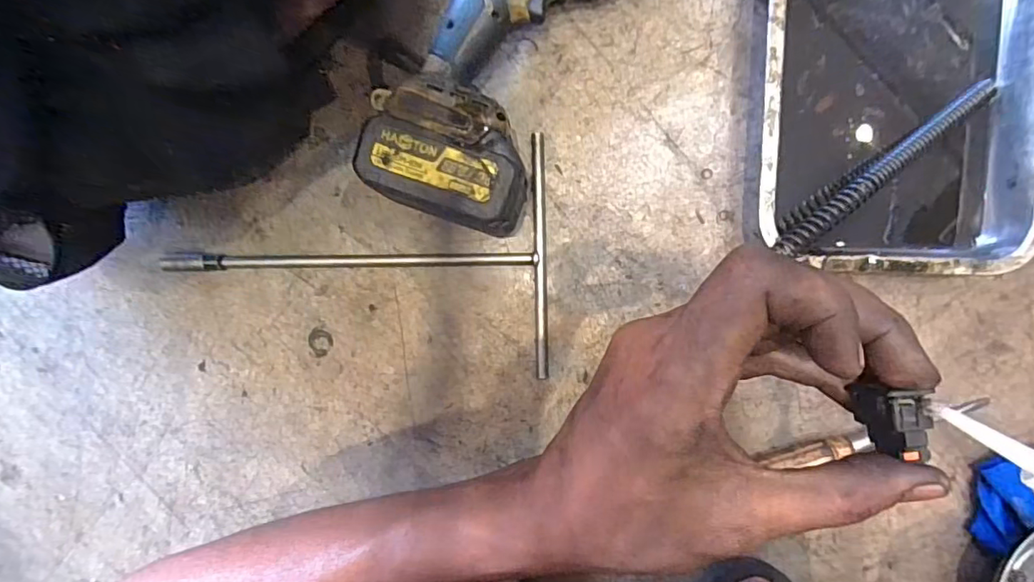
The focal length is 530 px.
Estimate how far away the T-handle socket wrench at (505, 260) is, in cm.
42.3
